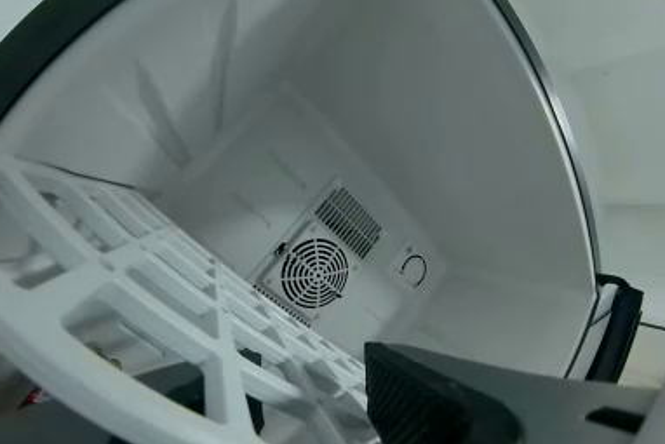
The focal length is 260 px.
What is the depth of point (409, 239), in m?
0.339
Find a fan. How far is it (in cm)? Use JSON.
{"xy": [315, 274], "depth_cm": 28.4}
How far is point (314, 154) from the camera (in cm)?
28.7
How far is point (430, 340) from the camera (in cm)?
30.4
